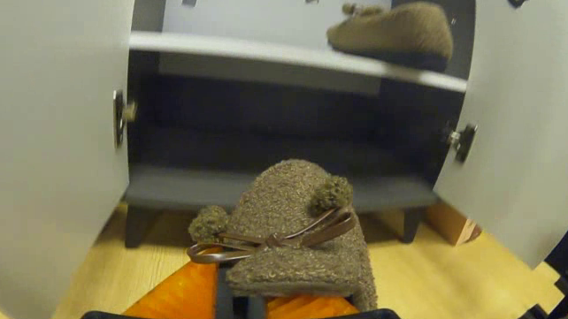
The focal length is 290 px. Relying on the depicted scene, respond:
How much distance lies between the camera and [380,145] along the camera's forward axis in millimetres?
626

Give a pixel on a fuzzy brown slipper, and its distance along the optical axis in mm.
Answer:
(290,224), 141 mm

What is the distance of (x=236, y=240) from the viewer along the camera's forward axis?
13.4cm

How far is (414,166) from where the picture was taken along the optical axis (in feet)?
1.702

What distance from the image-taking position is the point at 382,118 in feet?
2.030

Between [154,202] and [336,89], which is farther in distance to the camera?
[336,89]

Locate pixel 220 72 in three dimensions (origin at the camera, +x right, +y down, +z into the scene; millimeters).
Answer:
(-122, -194, 519)

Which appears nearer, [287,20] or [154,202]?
[154,202]

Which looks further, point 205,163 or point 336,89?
point 336,89

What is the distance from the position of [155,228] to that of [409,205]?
1.347 ft

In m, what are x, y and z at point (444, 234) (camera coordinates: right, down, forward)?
(0.350, 0.194, 0.525)

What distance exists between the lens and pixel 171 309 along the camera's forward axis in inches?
3.26

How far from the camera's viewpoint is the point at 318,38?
1.896 ft

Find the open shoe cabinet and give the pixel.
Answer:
(284,51)

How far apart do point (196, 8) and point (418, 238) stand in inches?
27.67

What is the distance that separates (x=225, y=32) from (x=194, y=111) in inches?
8.01

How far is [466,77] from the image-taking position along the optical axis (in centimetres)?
37.2

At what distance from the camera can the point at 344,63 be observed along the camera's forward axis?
298 millimetres

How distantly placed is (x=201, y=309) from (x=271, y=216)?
0.072m
